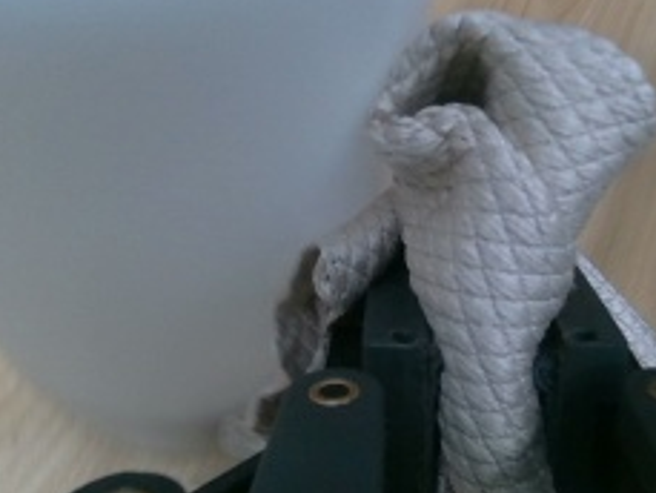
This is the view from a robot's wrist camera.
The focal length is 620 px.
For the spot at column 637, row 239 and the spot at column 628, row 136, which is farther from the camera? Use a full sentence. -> Of the spot at column 637, row 239 and the spot at column 628, row 136, the more remote from the camera is the spot at column 637, row 239.
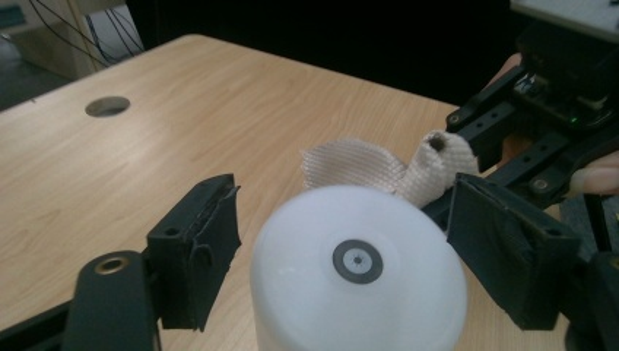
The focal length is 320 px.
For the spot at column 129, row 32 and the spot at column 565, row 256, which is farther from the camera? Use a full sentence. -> Of the spot at column 129, row 32 and the spot at column 565, row 256, the more remote from the camera is the spot at column 129, row 32.
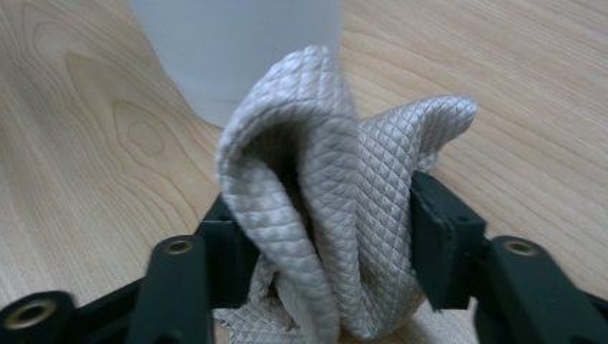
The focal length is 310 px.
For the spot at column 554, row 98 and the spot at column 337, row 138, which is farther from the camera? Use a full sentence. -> Of the spot at column 554, row 98 and the spot at column 337, row 138, the more remote from the camera is the spot at column 554, row 98.
